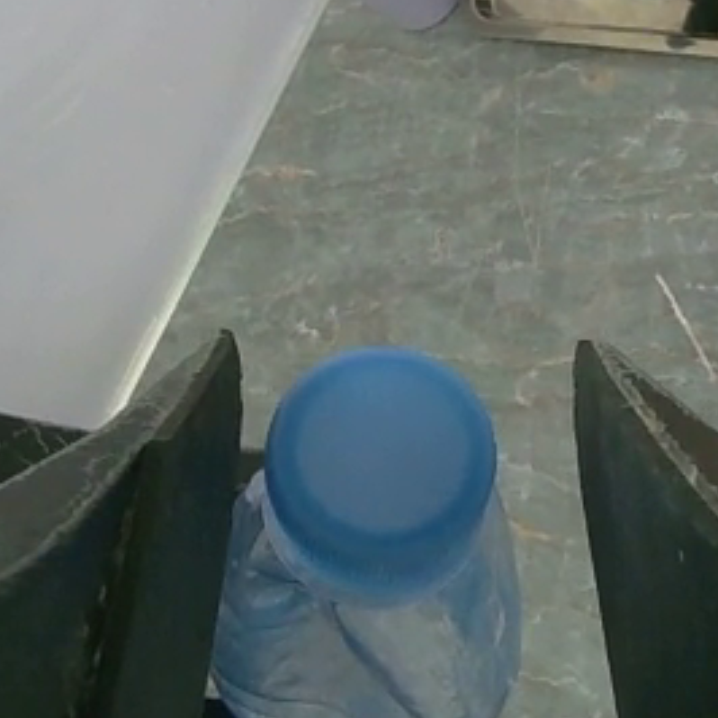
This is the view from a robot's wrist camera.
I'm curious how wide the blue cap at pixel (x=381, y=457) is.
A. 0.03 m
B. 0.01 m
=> A
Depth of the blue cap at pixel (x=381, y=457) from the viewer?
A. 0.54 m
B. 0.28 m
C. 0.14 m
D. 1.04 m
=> C
